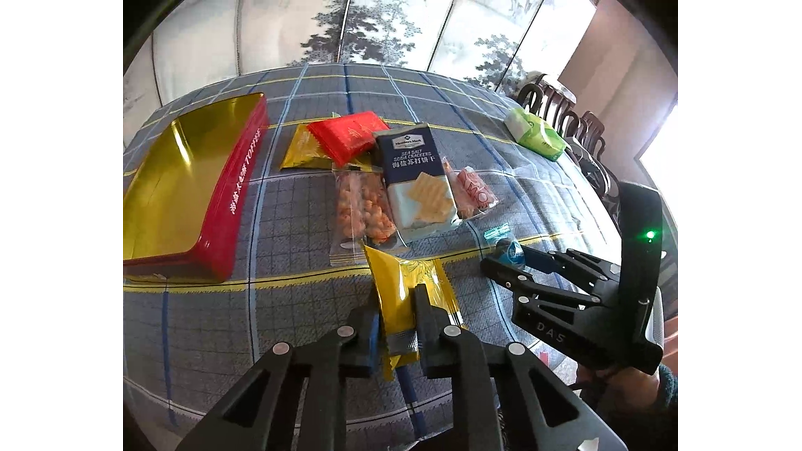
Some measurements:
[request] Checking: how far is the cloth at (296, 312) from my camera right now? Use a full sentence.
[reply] Along the camera's viewing axis, the cloth at (296, 312) is 13.1 centimeters out.
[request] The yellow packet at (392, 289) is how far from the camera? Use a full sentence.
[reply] In camera coordinates, the yellow packet at (392, 289) has a depth of 10.5 centimeters.
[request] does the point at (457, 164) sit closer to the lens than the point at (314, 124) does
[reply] No.
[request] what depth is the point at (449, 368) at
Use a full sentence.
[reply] The point at (449, 368) has a depth from the camera of 6.3 centimeters.
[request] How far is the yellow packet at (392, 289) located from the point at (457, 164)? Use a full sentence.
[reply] The yellow packet at (392, 289) and the point at (457, 164) sit about 21.3 centimeters from each other.
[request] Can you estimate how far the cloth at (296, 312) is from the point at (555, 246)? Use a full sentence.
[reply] Measured point to point, the point at (555, 246) and the cloth at (296, 312) are 30.3 centimeters apart.
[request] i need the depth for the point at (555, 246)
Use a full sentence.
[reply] Measured from the camera, the point at (555, 246) is 23.3 centimeters away.
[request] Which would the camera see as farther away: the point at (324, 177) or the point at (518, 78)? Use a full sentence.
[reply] Between the point at (324, 177) and the point at (518, 78), the object deeper in the scene is the point at (518, 78).
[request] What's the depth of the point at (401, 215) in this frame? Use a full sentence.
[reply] In camera coordinates, the point at (401, 215) has a depth of 17.1 centimeters.
